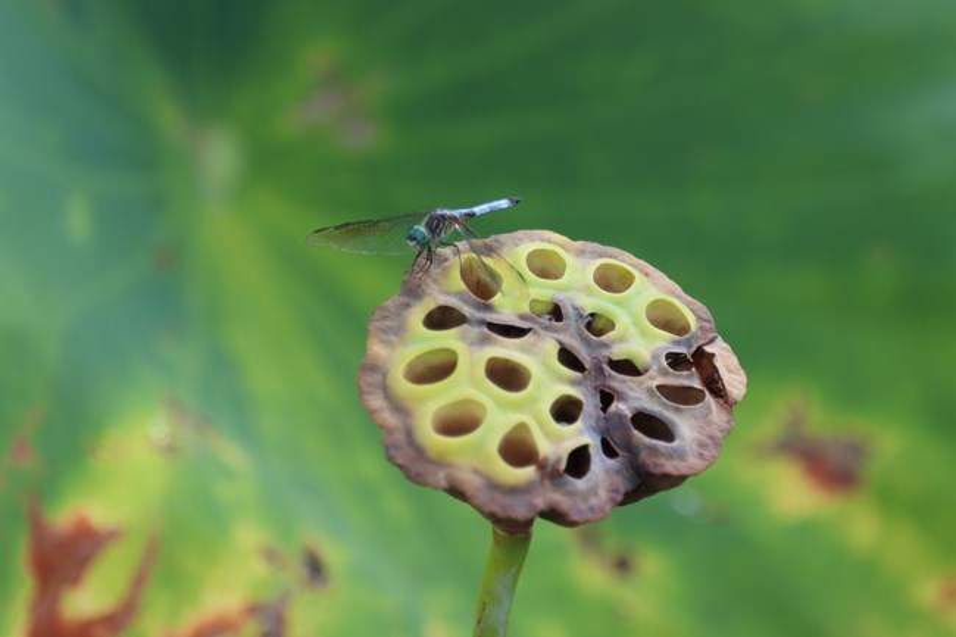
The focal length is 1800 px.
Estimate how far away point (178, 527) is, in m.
0.684
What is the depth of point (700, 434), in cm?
47.9
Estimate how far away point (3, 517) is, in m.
0.634
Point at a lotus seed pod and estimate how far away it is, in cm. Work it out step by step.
Pixel: (547, 378)
Endpoints: (362, 367), (742, 393)
Apparent size = sqrt((742 - 362)^2 + (393 - 367)^2) = 381 px
Physical size: about 10.2 cm
Distance from the camera = focal length * physical size / apparent size = 1800 * 10.2 / 381 = 48.2 cm
